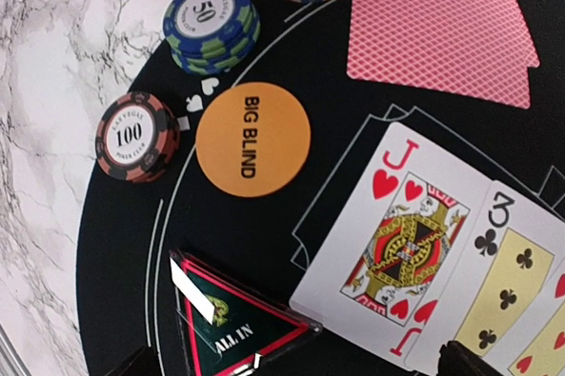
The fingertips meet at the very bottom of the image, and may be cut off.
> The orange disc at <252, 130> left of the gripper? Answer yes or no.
Yes
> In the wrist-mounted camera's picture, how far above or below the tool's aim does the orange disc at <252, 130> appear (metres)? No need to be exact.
up by 0.06
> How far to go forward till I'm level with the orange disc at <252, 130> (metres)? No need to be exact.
0.07
